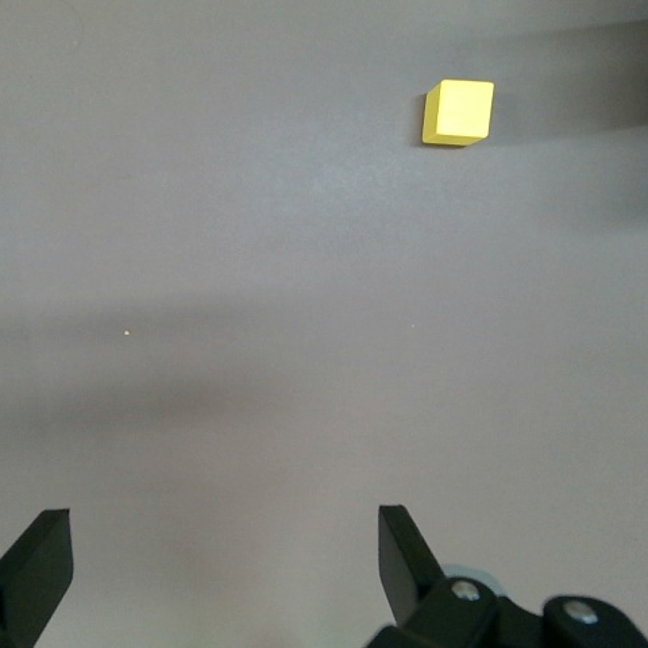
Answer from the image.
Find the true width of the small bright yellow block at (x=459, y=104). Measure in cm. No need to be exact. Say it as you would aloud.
Six centimetres.
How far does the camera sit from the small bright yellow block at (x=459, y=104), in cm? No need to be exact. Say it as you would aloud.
Forty-nine centimetres.
